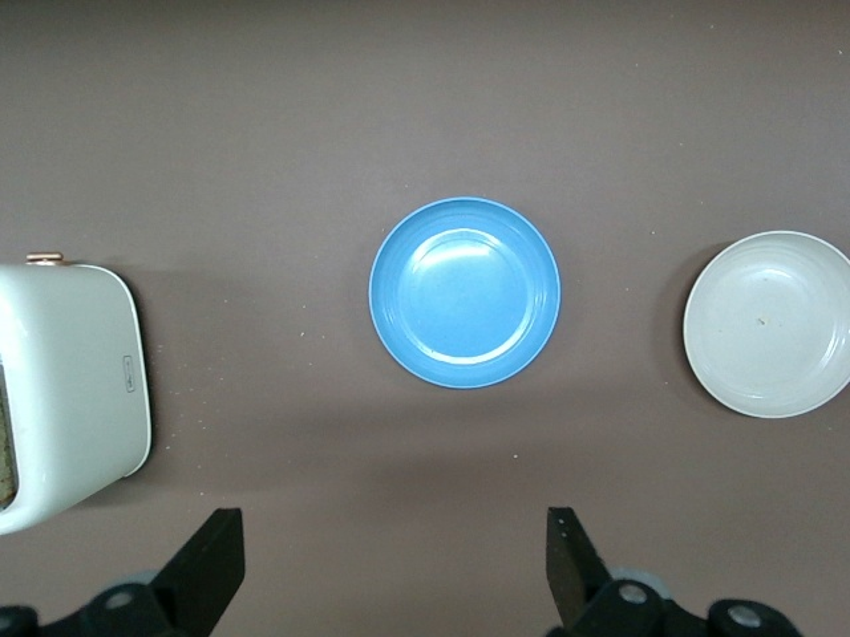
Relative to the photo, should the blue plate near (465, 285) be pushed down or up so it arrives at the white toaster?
Down
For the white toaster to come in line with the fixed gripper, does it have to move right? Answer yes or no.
Yes
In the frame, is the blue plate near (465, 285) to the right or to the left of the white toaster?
Right
